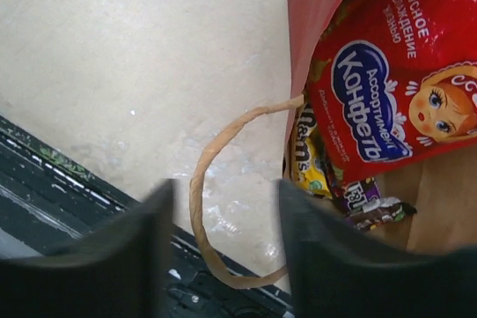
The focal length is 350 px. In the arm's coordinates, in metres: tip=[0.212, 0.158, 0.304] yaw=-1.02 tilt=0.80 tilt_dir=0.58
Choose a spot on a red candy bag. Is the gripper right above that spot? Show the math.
Red candy bag: at (407, 81)
Where the gripper would land: (235, 138)
Error right in the picture ≈ 0.136 m
Error up in the picture ≈ 0.055 m
Picture right, in the arm's axes = (cos(yaw), sin(yaw)) = (cos(-1.02), sin(-1.02)) = (0.523, -0.852)
Picture up, in the arm's axes = (-sin(yaw), cos(yaw)) = (0.852, 0.523)
Move = error right · picture right + error up · picture up = 0.136 · (0.523, -0.852) + 0.055 · (0.852, 0.523) = (0.118, -0.087) m
New position = tip + move = (0.212, 0.158) + (0.118, -0.087) = (0.330, 0.071) m
Distance to move = √(0.118² + (-0.087)²) = 0.147 m
Lined up (within 0.02 m)? 0.147 ≥ 0.02, so no
